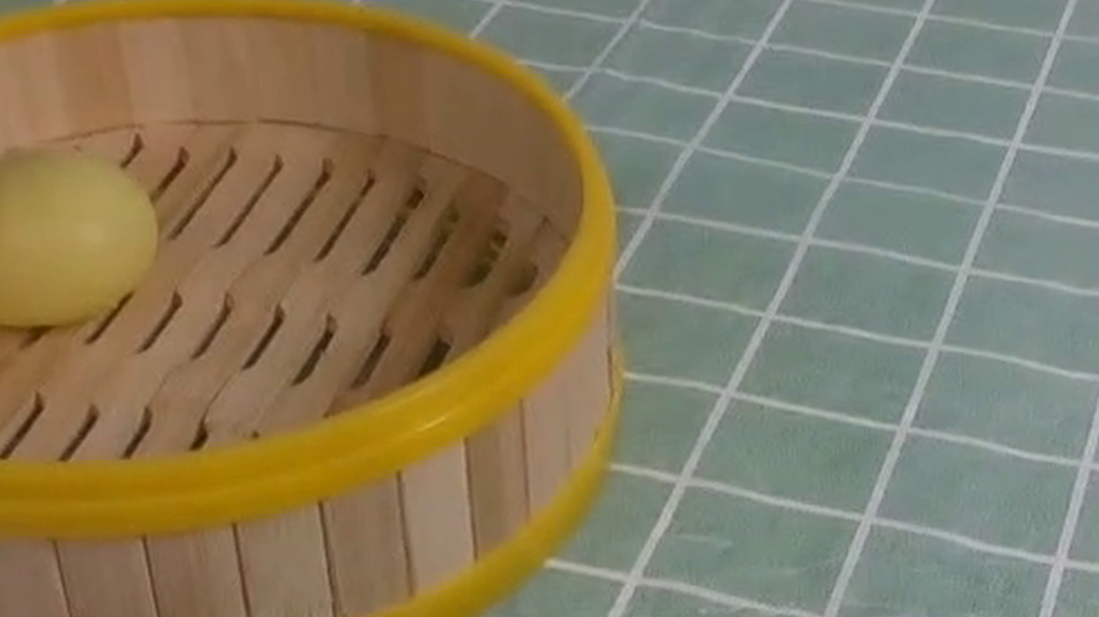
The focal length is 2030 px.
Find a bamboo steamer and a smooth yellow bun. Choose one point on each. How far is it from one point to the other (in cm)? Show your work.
Bamboo steamer: at (205, 492), depth ≈ 42.4 cm
Smooth yellow bun: at (45, 234), depth ≈ 51.5 cm
Gap in the image plane ≈ 9.0 cm
Depth gap = 51.5 - 42.4 = 9.1 cm
Distance = sqrt(gap in the image plane^2 + depth gap^2) = sqrt(9.0^2 + 9.1^2) = 12.8 cm
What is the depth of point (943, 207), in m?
0.64
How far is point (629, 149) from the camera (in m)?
0.67
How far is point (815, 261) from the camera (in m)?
0.61
